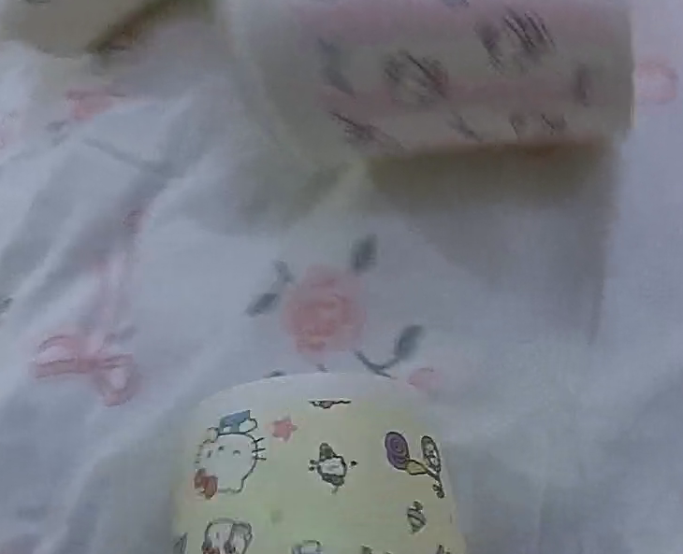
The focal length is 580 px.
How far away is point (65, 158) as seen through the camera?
0.209 meters

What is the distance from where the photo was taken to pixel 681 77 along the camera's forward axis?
0.128 m

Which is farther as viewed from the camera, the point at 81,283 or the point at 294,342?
the point at 81,283

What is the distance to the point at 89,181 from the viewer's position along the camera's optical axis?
0.660 ft

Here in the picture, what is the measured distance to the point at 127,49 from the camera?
20.8 cm

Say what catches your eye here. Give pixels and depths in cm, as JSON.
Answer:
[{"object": "floral bedsheet", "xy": [604, 398], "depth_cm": 12.0}]

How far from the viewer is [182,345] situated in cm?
16.9

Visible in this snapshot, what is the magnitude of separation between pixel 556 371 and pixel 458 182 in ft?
0.173

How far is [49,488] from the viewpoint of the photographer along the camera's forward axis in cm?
17.6

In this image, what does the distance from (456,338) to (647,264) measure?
2.03 inches

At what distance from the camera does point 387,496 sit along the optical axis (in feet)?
0.317

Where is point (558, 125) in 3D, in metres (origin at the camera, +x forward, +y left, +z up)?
(0.111, -0.044, 0.033)

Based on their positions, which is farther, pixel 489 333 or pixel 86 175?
pixel 86 175

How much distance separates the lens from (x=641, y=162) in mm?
128

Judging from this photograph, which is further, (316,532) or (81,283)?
(81,283)

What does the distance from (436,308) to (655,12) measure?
110mm

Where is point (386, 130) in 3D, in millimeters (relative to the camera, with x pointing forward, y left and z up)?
(119, -10, 31)

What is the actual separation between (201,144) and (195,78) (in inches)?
1.10
